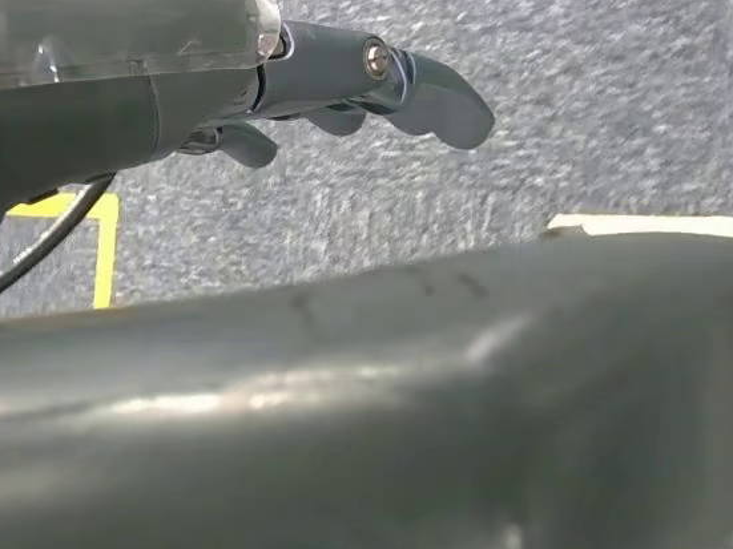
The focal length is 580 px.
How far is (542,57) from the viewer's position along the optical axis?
10.59 inches

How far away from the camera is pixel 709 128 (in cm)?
23.9

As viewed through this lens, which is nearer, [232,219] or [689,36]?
[689,36]

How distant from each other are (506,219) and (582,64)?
77 millimetres

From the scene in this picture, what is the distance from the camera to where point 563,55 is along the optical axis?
0.867 ft

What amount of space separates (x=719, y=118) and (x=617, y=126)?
0.037 metres

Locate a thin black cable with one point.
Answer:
(35,249)

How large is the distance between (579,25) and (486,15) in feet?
0.147

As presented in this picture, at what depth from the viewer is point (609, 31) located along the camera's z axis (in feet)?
0.833

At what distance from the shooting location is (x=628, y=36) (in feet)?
0.823

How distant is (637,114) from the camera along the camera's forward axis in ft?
0.824

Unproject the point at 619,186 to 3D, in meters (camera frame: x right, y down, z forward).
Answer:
(0.111, -0.039, 0.257)

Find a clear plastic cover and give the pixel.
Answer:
[43, 5]

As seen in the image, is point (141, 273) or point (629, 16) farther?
point (141, 273)

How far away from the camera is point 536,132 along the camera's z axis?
10.71 inches

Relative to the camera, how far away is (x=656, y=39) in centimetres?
24.6

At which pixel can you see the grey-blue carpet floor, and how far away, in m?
[643, 79], 0.249 m

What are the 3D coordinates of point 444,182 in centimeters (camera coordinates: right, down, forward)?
(3.9, -4.7, 29.5)

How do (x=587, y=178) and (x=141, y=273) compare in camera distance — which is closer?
(x=587, y=178)

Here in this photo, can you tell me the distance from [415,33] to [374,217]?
0.098 metres
